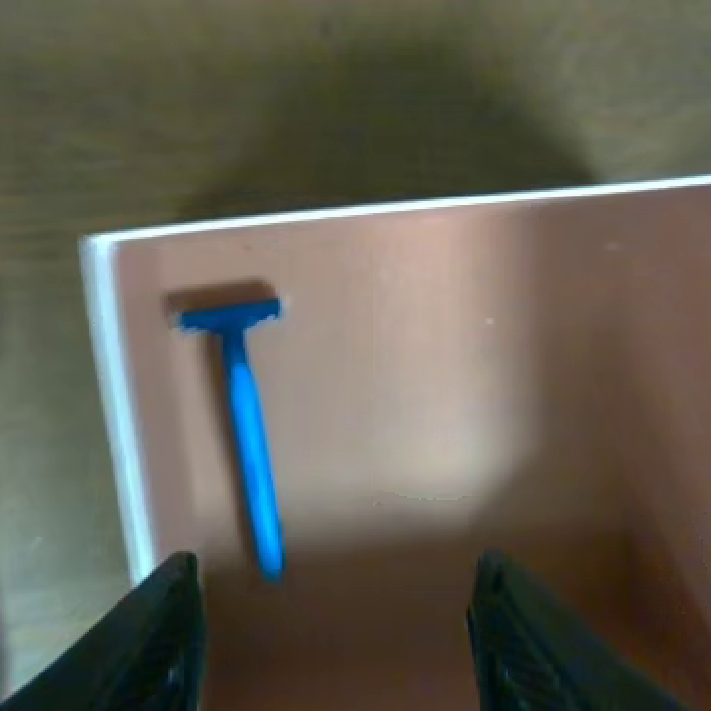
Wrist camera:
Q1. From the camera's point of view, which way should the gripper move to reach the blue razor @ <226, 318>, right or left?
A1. Left.

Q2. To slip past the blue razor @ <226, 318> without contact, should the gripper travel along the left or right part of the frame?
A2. Right.

